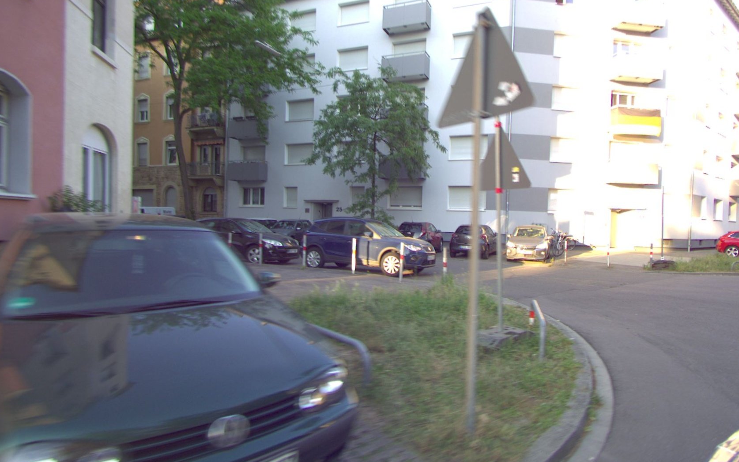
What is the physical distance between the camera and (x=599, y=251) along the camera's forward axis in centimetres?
2192

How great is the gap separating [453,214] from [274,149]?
13060 mm

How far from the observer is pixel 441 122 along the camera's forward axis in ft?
10.5

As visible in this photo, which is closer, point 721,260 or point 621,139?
point 721,260

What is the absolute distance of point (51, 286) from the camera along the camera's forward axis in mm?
2601

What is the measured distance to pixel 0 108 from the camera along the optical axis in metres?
8.02

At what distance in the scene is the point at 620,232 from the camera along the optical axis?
25.9 m

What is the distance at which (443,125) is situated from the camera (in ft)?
10.6

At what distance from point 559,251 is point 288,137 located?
1833 centimetres

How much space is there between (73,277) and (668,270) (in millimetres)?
17508

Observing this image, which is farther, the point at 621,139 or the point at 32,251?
the point at 621,139

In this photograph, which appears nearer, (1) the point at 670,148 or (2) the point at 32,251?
(2) the point at 32,251

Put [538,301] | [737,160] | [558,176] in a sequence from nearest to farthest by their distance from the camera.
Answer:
[538,301] < [558,176] < [737,160]

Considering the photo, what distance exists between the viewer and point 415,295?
6.98 meters

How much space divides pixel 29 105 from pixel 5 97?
371 millimetres

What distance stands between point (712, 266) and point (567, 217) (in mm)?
6499

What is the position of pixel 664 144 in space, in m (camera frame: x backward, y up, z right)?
(-24.94, 4.84, 17.08)

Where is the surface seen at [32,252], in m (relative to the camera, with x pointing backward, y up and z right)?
(-2.72, -0.13, -2.05)

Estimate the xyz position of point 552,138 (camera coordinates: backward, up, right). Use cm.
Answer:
(-2440, 499, 1033)

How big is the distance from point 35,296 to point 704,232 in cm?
3294

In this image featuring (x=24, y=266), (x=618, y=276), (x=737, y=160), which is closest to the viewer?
(x=24, y=266)

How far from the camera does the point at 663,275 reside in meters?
13.5

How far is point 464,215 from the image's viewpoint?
81.0 ft
